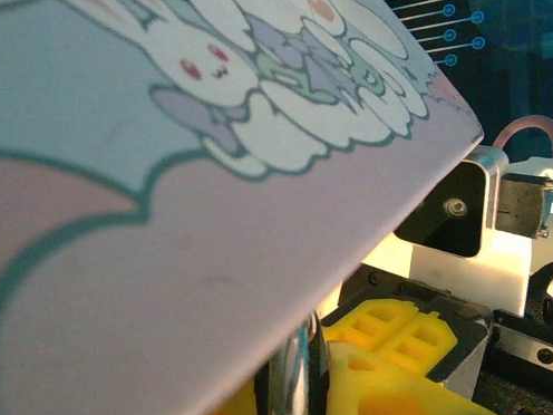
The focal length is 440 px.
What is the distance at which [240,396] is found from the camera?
6.9cm

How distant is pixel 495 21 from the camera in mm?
612

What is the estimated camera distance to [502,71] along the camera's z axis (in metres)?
0.614

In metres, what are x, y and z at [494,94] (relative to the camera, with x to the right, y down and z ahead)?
(0.317, -0.164, 0.622)

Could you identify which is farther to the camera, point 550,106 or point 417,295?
point 550,106

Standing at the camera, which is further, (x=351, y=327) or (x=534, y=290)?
(x=534, y=290)

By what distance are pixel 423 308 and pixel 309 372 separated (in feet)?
0.344

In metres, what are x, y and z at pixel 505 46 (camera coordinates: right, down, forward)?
(0.327, -0.230, 0.609)

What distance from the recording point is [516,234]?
17.2cm

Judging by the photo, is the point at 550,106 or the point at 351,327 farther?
the point at 550,106

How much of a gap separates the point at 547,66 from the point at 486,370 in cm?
56.9

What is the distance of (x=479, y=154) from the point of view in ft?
0.547

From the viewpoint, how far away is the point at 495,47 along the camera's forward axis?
0.615m

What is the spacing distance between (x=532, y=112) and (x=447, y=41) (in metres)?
0.160

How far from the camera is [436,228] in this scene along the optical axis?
0.180m

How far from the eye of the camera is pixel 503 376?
169 mm

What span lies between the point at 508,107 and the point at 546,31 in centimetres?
10.8

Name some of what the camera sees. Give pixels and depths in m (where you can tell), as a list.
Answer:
- padlock [297, 392]: 0.070 m
- tin [153, 167]
